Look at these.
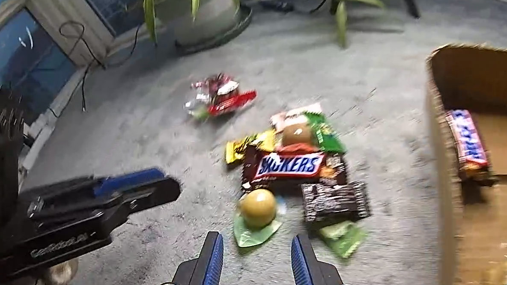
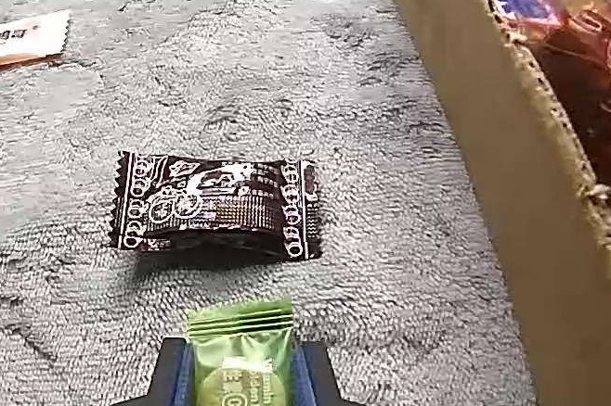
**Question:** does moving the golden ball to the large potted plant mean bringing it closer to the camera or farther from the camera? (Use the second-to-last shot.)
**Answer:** farther

